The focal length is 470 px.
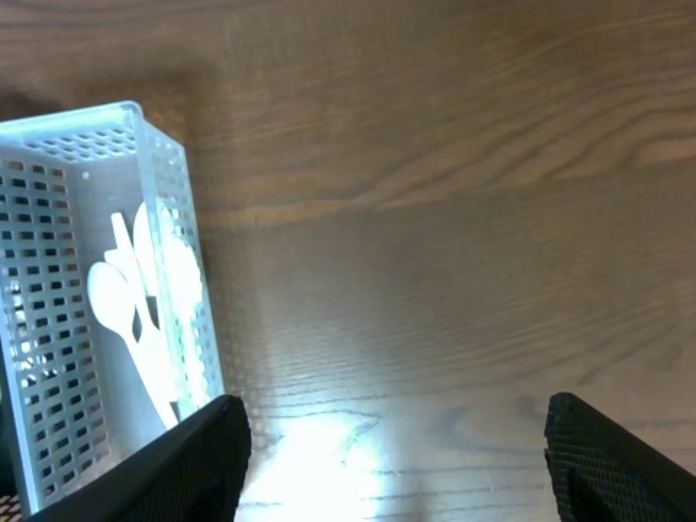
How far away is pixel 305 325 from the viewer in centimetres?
41.4

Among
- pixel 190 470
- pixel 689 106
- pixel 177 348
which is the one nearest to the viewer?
pixel 190 470

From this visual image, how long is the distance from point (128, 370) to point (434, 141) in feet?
1.086

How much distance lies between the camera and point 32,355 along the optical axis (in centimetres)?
36.4

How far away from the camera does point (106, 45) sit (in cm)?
42.6

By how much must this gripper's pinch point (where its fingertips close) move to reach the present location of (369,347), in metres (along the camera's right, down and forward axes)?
(0.011, 0.040, 0.313)

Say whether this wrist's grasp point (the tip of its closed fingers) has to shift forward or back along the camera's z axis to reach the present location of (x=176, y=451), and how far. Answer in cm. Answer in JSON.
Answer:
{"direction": "back", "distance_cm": 2.4}

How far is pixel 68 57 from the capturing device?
42.9 cm

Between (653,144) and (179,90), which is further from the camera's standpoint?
(179,90)

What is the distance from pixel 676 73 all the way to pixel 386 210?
0.896 feet

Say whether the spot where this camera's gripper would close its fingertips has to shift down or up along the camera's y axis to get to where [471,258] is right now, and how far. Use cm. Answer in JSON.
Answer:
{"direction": "up", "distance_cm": 3.6}

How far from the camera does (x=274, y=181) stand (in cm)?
41.3

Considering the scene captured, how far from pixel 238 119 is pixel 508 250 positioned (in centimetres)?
25.8

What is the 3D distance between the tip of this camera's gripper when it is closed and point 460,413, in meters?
0.334

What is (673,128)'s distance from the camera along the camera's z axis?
0.374 metres

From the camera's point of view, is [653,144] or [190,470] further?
[653,144]

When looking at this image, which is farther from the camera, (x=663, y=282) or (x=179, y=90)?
(x=179, y=90)

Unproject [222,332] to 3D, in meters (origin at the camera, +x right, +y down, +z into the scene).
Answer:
(-0.108, 0.063, 0.422)

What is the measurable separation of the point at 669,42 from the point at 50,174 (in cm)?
52.9

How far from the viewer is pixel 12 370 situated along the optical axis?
346 millimetres

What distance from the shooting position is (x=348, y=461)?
0.413m

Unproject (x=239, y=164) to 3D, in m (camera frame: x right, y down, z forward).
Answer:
(-0.092, -0.083, 0.416)

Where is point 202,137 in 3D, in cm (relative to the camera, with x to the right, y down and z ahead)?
(-12.5, -10.8, 41.9)

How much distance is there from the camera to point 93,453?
1.345ft

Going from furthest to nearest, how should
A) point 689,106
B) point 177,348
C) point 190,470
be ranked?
point 689,106 > point 177,348 > point 190,470

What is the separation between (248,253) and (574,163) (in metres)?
0.291

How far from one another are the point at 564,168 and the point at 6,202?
1.421ft
